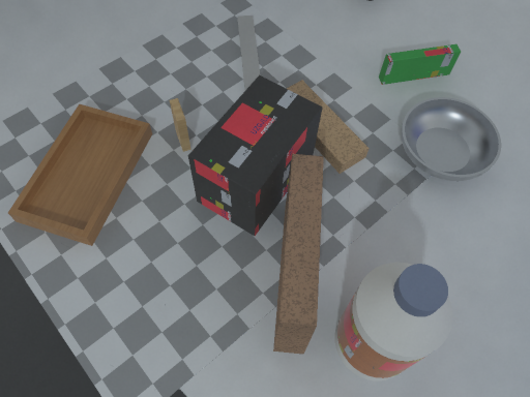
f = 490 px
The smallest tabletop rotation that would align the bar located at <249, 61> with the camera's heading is 8 degrees.
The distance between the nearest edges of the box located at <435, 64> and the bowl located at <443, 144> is 2 inches.
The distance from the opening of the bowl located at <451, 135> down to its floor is 1 inch.
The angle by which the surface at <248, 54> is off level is 0 degrees.
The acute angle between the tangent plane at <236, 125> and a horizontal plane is 0 degrees.
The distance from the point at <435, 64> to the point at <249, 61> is 8 inches.
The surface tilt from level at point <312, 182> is 0 degrees.
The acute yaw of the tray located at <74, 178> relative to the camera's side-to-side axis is 72 degrees.
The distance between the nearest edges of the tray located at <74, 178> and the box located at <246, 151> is 3 inches.
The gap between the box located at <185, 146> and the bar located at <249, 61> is 3 inches.
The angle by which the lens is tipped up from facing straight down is 29 degrees.
